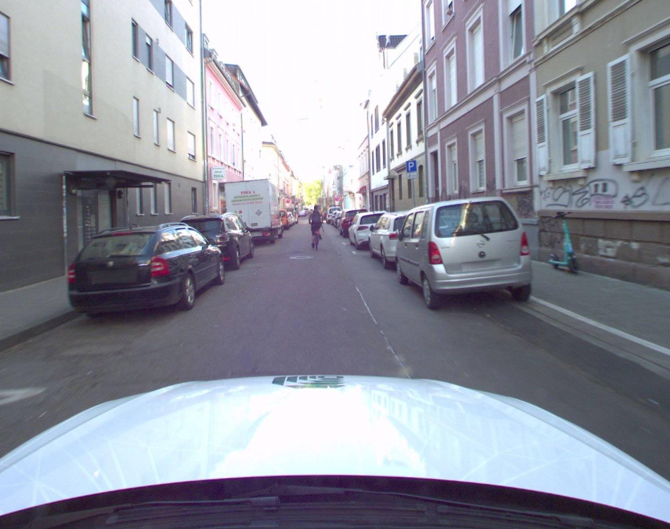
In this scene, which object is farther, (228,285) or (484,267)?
(228,285)

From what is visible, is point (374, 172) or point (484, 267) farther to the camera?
point (374, 172)

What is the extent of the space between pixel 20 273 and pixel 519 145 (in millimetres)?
12699

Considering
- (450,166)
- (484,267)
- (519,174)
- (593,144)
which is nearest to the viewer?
(484,267)

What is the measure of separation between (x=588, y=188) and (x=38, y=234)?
11880mm

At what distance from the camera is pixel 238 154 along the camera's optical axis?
120 feet

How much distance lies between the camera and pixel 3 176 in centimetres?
864

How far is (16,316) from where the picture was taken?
647cm

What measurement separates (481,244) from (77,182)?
1029cm

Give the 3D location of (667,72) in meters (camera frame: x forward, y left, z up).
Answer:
(7.46, -5.55, 3.22)

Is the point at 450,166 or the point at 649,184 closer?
the point at 649,184

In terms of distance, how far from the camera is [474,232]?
22.0 ft

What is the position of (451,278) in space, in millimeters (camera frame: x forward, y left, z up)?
(6759, -1706, -172)

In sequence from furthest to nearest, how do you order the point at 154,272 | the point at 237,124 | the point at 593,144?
the point at 237,124 → the point at 593,144 → the point at 154,272

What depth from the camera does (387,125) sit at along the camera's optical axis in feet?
102

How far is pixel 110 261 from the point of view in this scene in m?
6.19

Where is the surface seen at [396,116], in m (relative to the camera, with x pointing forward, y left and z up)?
(28.30, -3.92, 9.74)

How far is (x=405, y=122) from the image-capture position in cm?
2538

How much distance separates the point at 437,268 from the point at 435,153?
49.4ft

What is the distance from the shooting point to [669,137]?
7.61m

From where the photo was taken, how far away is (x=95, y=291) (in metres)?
6.20

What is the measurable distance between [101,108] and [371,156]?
30510mm

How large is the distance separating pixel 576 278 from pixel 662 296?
1.71 metres
